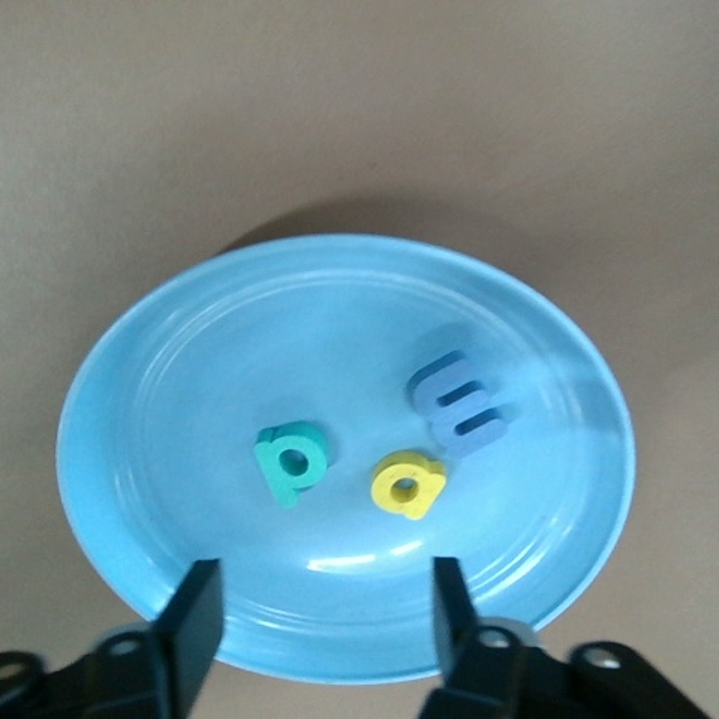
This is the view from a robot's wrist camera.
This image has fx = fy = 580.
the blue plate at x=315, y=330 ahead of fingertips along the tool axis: 1.3 in
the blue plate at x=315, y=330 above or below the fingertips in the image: above
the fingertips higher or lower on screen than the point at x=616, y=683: higher
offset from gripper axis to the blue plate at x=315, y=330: left 0.2 in and up 2.8 in
